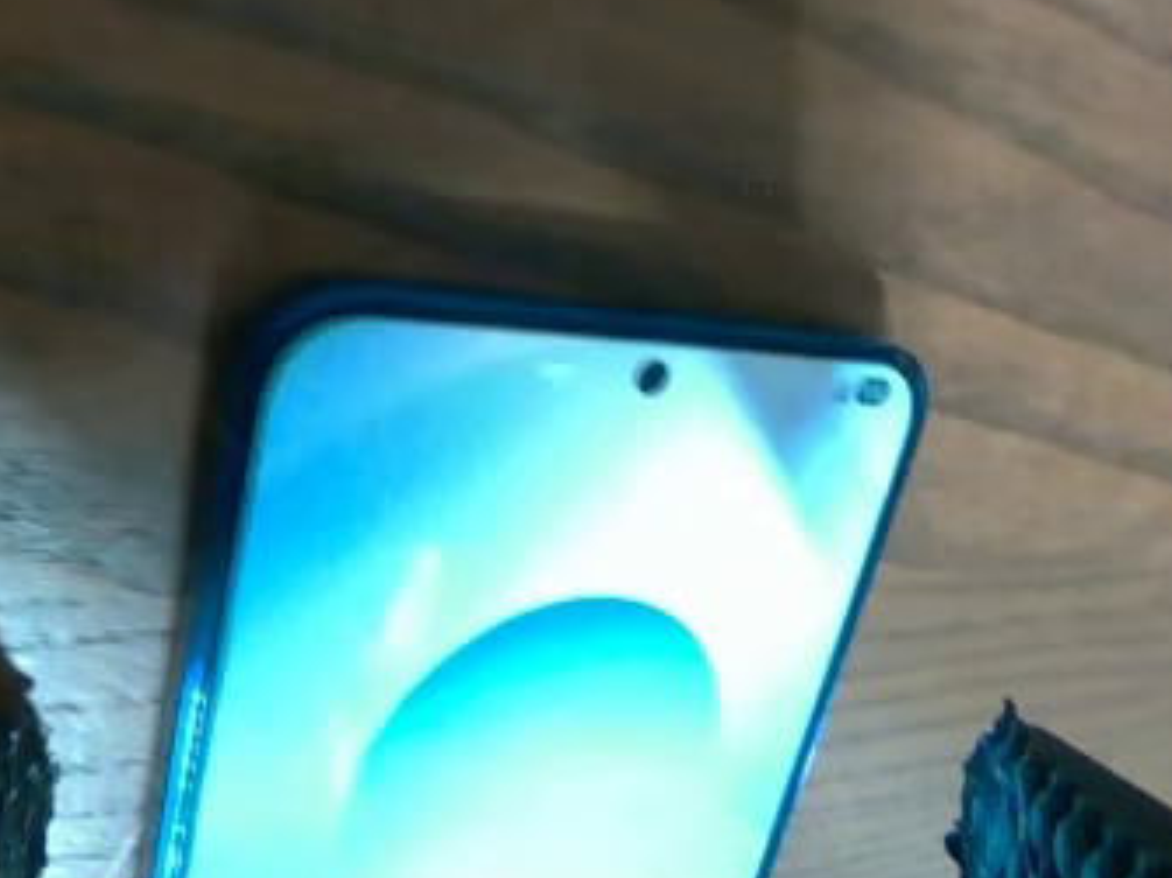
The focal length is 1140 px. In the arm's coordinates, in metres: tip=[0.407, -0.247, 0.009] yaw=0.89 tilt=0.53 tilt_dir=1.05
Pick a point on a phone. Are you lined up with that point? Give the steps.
Phone: pixel (547, 515)
Going straight down, the gripper lands at: (421, 691)
Gap right in the picture ≈ 0.013 m
Gap up in the picture ≈ 0.016 m
Picture right, in the arm's axes = (cos(yaw), sin(yaw)) = (cos(0.89), sin(0.89)) = (0.629, 0.777)
Picture up, in the arm's axes = (-sin(yaw), cos(yaw)) = (-0.777, 0.629)
Move = gap right × picture right + gap up × picture up = 0.013 × (0.629, 0.777) + 0.016 × (-0.777, 0.629) = (-0.004, 0.020) m
New position = tip + move = (0.407, -0.247) + (-0.004, 0.020) = (0.403, -0.227) m
Length of the move = √((-0.004)² + 0.020²) = 0.02040 m
Lined up (within 0.02 m)? 0.02040 ≥ 0.02, so no
